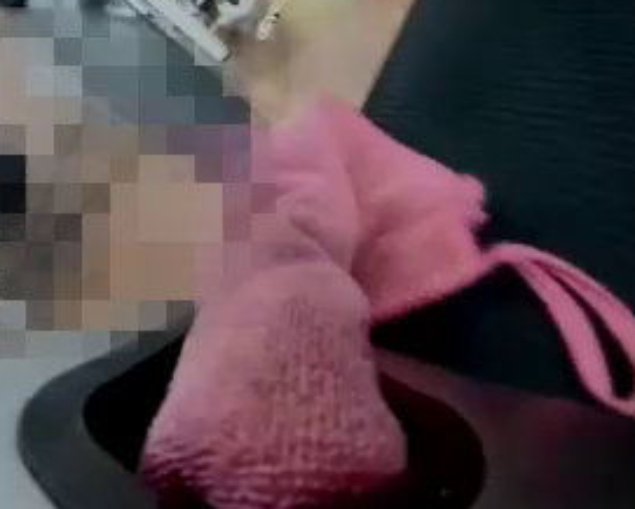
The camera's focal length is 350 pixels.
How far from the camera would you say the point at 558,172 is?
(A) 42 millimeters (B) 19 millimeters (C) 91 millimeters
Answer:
(C)
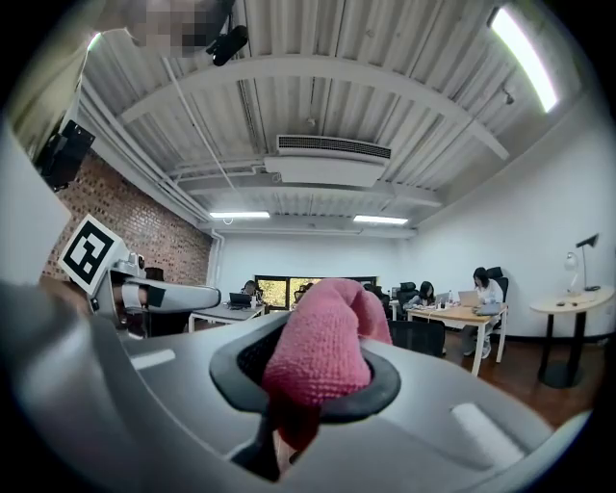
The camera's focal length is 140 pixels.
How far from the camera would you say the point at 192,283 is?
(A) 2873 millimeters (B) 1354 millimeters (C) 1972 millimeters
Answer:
(A)
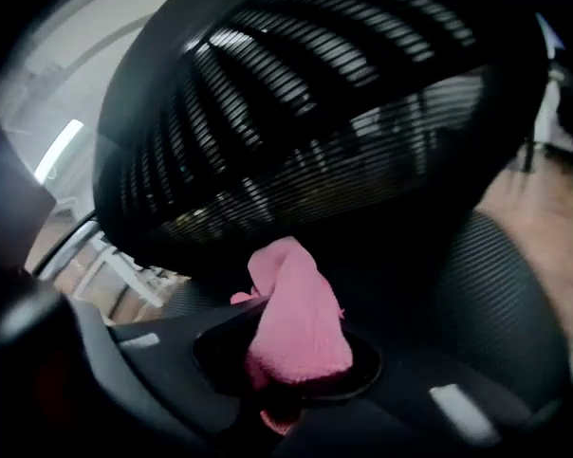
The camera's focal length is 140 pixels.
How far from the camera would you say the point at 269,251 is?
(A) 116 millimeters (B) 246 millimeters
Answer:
(A)
